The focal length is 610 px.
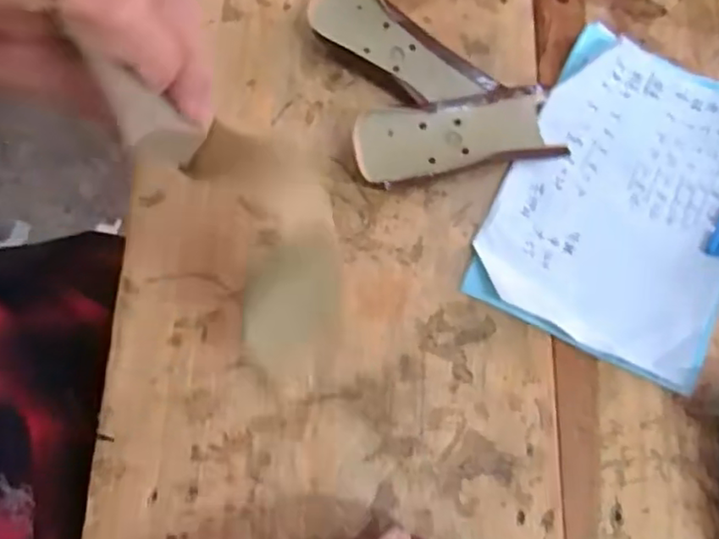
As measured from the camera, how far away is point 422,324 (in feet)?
1.087

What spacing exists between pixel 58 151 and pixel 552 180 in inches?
41.57

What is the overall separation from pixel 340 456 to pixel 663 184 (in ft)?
0.790

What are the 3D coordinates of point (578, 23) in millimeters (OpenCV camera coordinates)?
(139, -156, 386)

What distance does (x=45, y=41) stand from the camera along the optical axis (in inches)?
7.72

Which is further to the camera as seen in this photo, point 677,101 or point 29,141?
point 29,141

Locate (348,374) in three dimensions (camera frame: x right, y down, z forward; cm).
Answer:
(-0.6, 5.5, 32.4)

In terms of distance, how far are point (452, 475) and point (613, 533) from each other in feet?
0.276

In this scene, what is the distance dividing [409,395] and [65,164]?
1.038m

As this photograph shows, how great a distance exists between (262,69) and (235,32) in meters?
0.033

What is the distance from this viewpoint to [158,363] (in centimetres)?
32.4

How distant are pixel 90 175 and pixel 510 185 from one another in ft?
3.266

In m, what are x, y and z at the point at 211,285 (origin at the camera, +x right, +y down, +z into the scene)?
(-0.081, 0.009, 0.337)

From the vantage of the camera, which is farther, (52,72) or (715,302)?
(715,302)

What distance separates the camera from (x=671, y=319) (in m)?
0.331

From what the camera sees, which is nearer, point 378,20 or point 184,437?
point 184,437

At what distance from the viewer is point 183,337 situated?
32.8cm

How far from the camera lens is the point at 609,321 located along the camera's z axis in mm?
330

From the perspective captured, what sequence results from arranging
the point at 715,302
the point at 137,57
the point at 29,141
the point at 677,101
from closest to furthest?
the point at 137,57, the point at 715,302, the point at 677,101, the point at 29,141

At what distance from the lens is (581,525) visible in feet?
1.000

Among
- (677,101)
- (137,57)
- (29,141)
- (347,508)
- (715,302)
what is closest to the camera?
(137,57)

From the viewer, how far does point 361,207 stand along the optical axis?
0.352 meters

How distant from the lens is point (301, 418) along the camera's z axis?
1.041 feet
